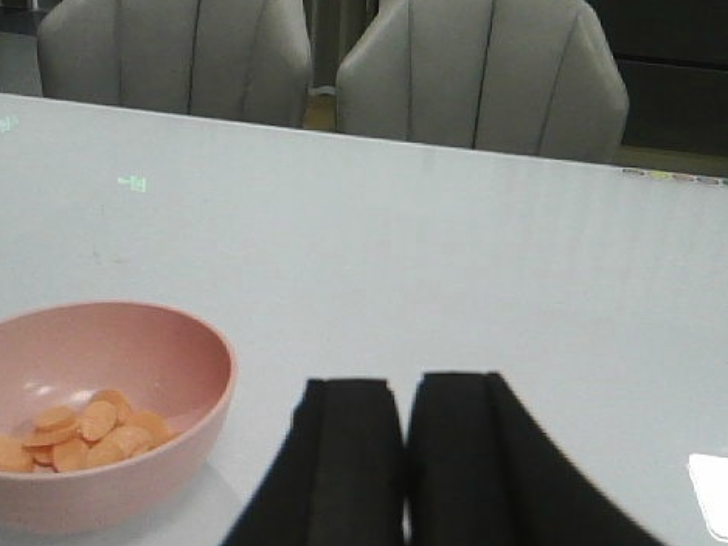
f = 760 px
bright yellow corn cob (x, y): no bright yellow corn cob in this image
